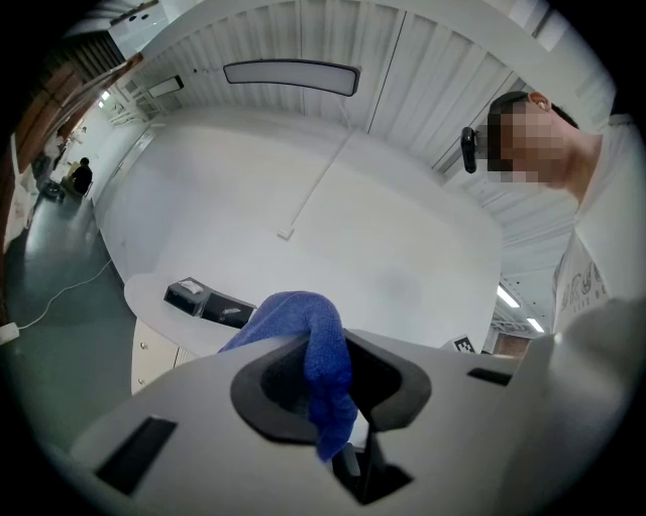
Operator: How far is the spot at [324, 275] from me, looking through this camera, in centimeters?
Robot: 93.7 cm from the camera.
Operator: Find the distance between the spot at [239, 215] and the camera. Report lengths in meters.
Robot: 0.998 m.
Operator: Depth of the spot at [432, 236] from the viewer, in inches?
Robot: I'd say 40.0 in.
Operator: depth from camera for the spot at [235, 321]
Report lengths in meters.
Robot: Approximately 0.648 m.
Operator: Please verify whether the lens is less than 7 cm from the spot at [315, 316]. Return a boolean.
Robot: False
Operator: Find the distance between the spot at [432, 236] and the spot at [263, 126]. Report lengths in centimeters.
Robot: About 183.9 cm, straight-line.
